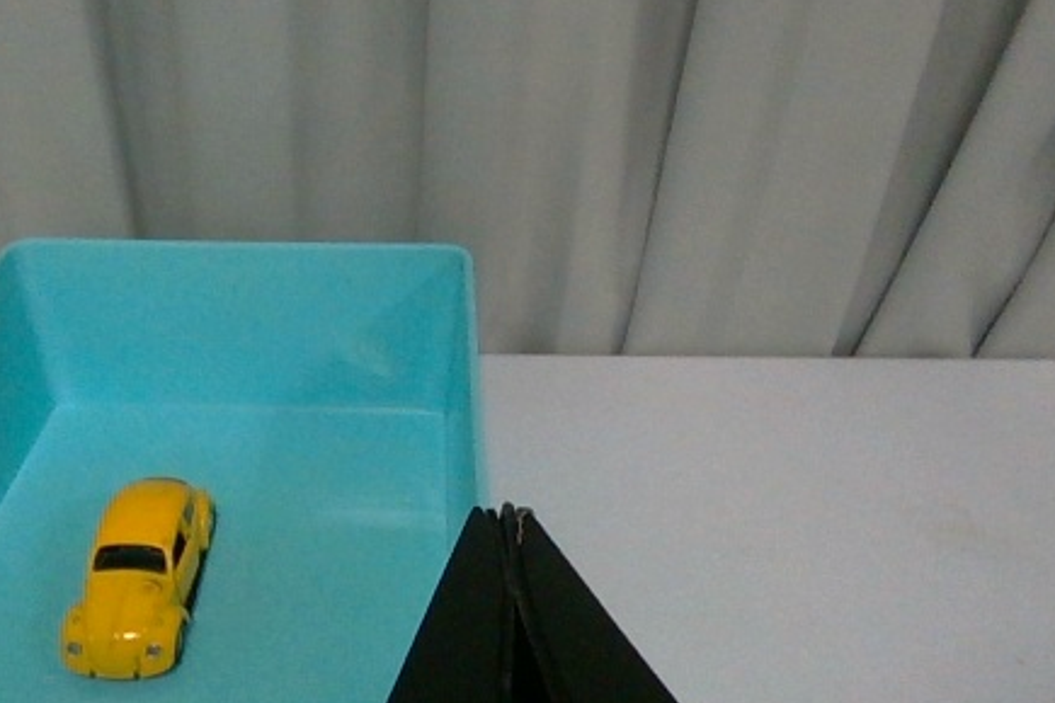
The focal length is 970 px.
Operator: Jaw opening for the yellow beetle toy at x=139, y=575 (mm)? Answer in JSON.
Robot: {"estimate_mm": 43}
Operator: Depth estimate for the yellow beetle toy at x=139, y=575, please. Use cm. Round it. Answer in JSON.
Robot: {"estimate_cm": 39}
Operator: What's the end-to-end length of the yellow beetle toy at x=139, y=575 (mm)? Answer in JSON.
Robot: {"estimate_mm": 88}
